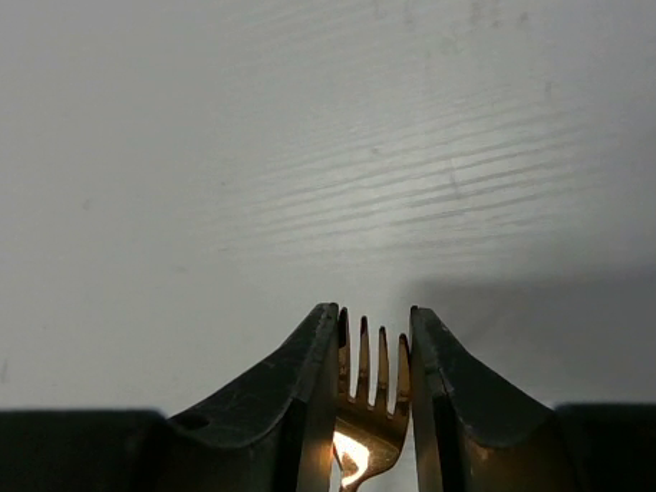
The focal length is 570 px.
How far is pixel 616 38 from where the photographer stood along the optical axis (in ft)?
0.478

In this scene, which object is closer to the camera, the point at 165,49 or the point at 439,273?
the point at 439,273

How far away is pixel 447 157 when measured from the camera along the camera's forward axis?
17.0cm

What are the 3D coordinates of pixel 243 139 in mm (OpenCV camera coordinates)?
(-29, -37, 200)

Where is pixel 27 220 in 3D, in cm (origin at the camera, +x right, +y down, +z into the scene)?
(-12.9, -1.1, 25.2)

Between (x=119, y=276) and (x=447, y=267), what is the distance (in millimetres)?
134

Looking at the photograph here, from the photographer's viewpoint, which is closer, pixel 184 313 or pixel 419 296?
pixel 419 296

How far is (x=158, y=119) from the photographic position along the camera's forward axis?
0.215 m

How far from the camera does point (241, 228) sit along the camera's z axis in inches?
8.07

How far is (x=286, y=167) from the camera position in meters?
0.194

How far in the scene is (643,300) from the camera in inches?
5.90

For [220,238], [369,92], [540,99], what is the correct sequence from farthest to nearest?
[220,238] > [369,92] > [540,99]

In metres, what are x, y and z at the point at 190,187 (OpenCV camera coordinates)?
(-0.050, -0.022, 0.213)

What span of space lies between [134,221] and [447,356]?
6.31 inches

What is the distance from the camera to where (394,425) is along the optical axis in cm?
15.6

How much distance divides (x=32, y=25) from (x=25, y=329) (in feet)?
0.427

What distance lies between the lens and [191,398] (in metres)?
0.224

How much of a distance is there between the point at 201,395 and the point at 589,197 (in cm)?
15.6

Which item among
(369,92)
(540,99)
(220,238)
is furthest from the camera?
(220,238)

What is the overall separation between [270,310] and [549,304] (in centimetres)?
9.5

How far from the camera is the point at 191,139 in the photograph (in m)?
0.210

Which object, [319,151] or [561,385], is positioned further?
[319,151]
